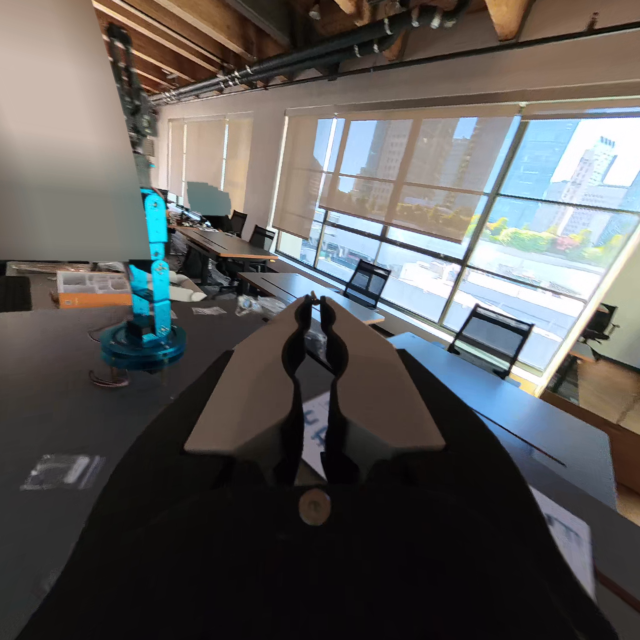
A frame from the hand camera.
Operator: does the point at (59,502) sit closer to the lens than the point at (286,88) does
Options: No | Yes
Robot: Yes
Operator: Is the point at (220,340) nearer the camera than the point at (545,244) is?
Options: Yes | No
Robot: Yes
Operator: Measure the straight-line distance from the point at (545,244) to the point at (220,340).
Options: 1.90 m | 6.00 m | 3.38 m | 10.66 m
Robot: 3.38 m
